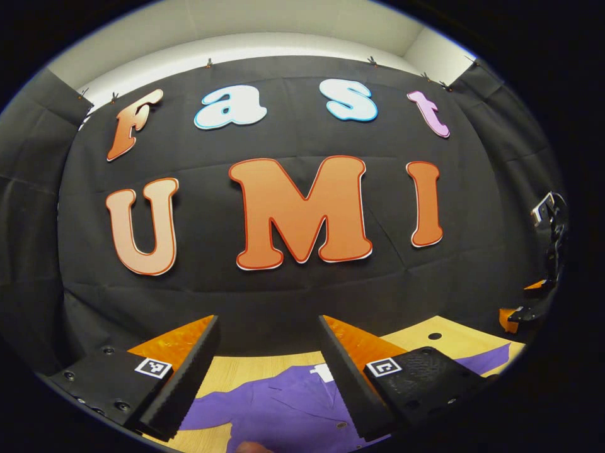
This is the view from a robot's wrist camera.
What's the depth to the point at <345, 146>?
about 54.3 cm
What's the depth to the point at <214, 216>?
about 50.2 cm
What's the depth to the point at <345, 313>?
about 58.4 cm
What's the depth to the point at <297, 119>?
about 54.1 cm
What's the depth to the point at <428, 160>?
about 58.5 cm
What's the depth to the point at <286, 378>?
about 44.0 cm
